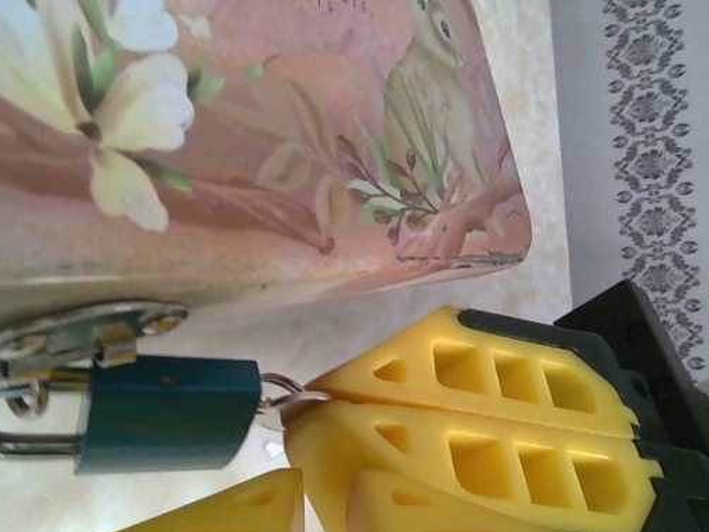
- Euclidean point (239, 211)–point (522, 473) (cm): 6.4
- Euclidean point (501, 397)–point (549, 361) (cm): 1.7
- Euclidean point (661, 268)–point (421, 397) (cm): 58.4
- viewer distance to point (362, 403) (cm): 9.4
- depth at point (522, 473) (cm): 9.3
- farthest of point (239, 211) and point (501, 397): point (501, 397)
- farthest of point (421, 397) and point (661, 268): point (661, 268)
